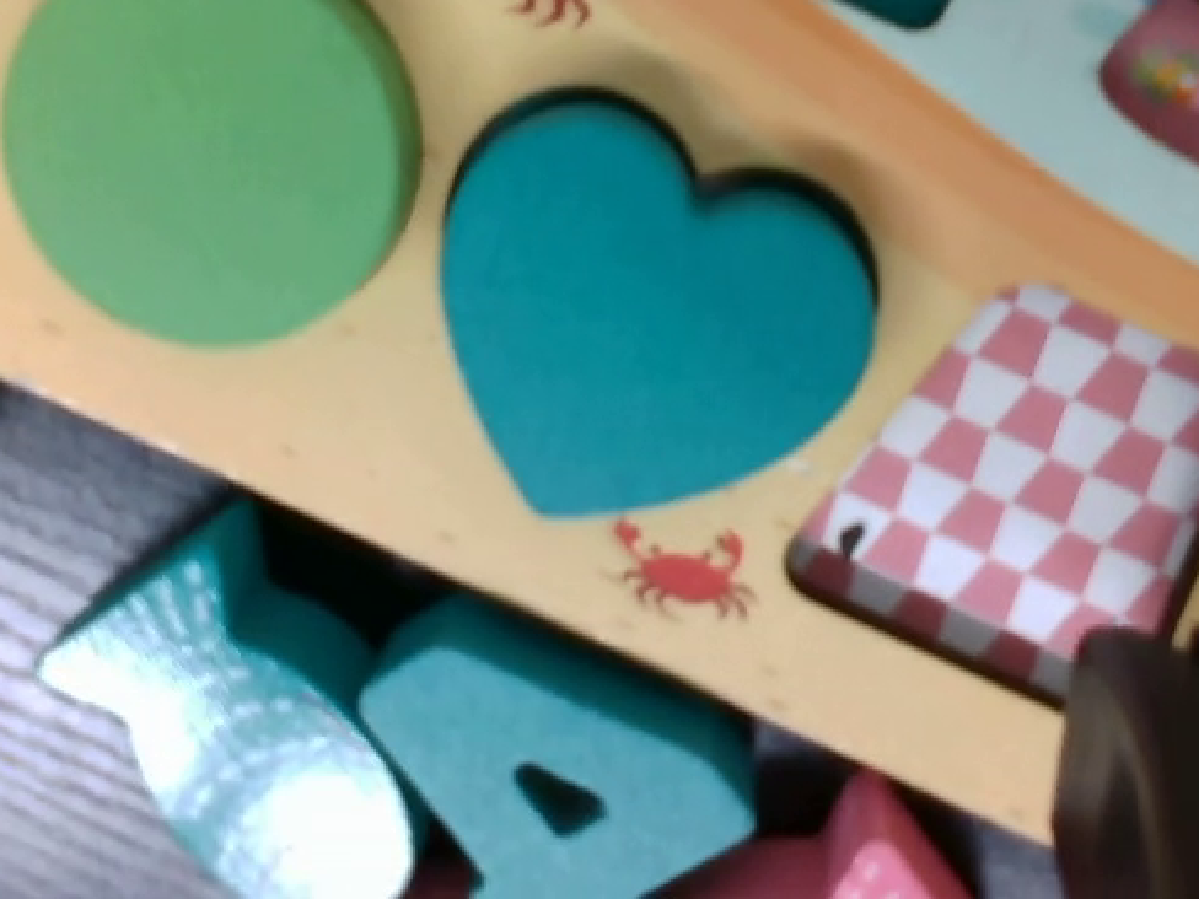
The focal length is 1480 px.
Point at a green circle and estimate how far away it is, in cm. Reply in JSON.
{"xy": [207, 126], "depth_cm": 12.1}
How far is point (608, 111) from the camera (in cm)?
11.9
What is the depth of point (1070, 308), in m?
0.128
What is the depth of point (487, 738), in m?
0.136
